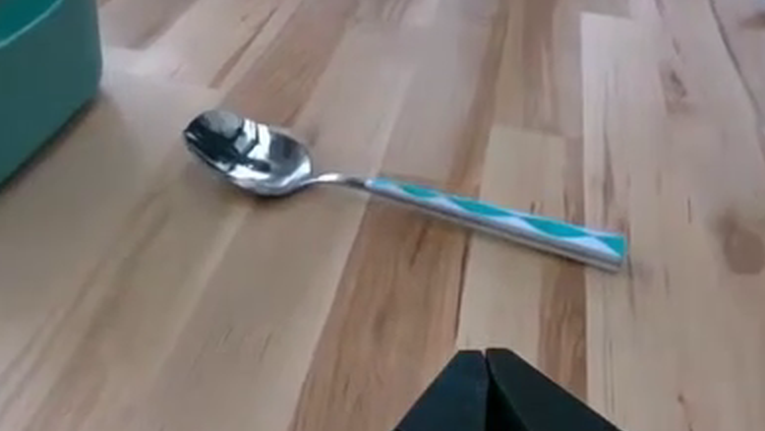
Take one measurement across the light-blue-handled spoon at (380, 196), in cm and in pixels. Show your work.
Physical span ≈ 17.3 cm
Opposite edges: (185, 135), (611, 269)
Apparent span = √((611 - 185)² + (269 - 135)²) = 447 px
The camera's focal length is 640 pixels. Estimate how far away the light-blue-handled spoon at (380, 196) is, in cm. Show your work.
Depth = focal length · physical span / apparent span = 640 · 17.3 / 447 = 24.8 cm
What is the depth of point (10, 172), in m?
0.24
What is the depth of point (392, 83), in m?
0.32
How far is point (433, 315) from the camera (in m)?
0.22
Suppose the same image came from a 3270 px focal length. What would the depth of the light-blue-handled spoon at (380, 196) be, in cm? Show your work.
Depth = focal length · physical span / apparent span = 3270 · 17.3 / 447 = 126.6 cm
